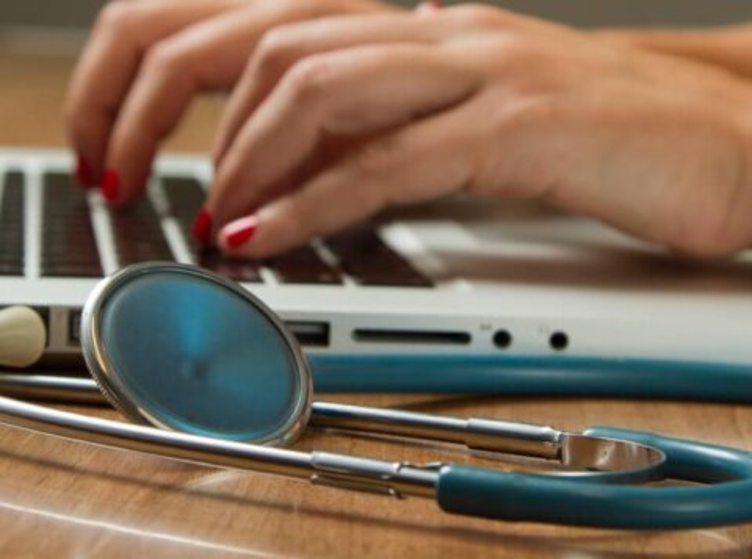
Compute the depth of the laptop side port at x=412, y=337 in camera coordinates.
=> 467 millimeters
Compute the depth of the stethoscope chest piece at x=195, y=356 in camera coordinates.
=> 411 millimeters
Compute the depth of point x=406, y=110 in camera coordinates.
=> 556 millimeters
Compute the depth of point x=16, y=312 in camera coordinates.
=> 443 millimeters
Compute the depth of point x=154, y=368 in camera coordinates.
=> 405 millimeters
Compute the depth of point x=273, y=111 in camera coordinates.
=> 555 millimeters
